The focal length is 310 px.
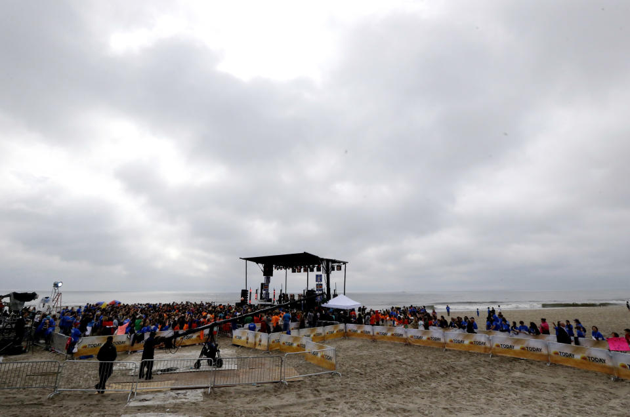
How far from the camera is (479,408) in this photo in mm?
8414

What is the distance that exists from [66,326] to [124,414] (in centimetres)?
1281

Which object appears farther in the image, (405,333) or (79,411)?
(405,333)

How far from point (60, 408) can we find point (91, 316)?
50.1ft

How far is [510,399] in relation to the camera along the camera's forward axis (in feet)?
29.7

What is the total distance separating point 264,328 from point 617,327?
3207 cm

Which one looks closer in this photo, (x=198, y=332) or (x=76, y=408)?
(x=76, y=408)

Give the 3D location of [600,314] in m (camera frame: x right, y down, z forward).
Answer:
(38.71, 14.35, 41.62)

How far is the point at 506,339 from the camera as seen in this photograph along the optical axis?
14.2 m

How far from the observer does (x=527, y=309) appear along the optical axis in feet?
203

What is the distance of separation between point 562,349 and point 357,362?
27.4 feet

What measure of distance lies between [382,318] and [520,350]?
395 inches

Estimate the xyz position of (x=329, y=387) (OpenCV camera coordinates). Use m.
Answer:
(0.46, 5.85, 10.02)

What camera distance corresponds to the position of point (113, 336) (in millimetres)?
15938

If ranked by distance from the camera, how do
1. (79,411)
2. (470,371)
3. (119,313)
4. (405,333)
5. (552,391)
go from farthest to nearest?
(119,313) > (405,333) > (470,371) > (552,391) > (79,411)

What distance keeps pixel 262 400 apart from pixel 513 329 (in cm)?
1590

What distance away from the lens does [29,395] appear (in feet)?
29.8

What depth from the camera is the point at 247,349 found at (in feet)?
56.4

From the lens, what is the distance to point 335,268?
35781 millimetres

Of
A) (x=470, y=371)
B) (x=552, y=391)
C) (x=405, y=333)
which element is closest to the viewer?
(x=552, y=391)

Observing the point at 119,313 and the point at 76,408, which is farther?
the point at 119,313

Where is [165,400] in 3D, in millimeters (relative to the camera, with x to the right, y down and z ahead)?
(-4254, 5464, 8719)

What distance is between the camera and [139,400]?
8.71 m
